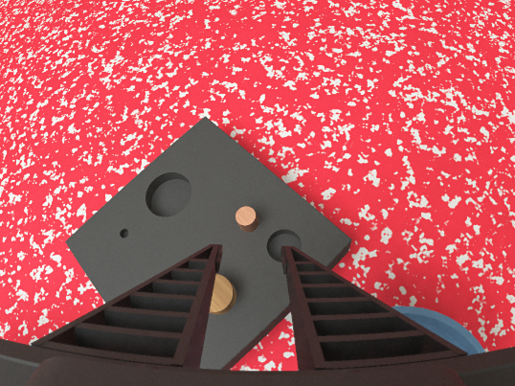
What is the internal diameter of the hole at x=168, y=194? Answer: 31 mm
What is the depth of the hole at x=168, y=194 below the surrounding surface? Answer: 10 mm
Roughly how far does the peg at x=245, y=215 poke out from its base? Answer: 12 mm
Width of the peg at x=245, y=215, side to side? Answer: 11 mm
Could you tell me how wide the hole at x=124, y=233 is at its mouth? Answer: 6 mm
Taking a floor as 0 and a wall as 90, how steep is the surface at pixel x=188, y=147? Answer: 0°
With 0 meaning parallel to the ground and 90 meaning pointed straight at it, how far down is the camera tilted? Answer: 64°
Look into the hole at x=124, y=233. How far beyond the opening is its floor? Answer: 5 mm
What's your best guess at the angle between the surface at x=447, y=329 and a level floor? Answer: 71°
